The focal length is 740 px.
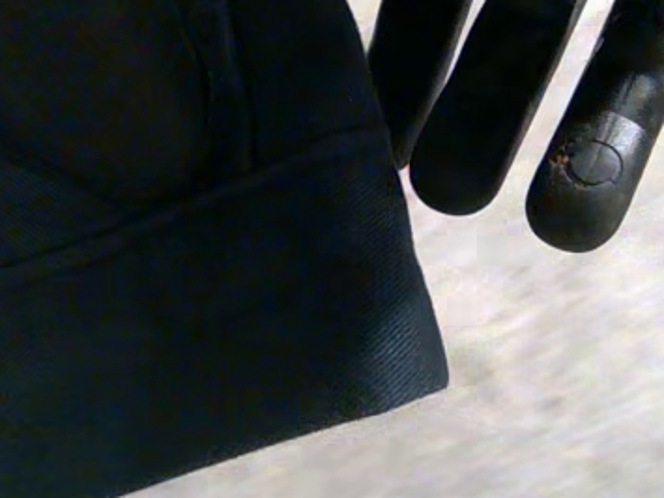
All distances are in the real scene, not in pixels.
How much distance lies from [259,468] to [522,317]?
0.892 feet

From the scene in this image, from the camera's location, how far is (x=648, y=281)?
673 millimetres

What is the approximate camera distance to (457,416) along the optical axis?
0.656m

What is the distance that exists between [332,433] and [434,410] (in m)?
0.093

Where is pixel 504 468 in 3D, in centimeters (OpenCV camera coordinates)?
(15.1, 19.2, 64.5)

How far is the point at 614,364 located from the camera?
0.659m

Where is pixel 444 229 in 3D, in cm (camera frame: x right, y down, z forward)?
(10.5, -1.9, 69.0)

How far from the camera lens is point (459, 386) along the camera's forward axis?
0.661 m

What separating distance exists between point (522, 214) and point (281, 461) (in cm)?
31.5

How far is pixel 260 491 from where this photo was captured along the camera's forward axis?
2.135ft

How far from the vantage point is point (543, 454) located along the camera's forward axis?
646 millimetres

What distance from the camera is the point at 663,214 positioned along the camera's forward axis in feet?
2.245

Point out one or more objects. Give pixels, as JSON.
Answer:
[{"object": "garment", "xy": [40, 161]}]

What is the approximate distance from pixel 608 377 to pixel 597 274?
9.4cm

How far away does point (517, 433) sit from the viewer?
2.134ft
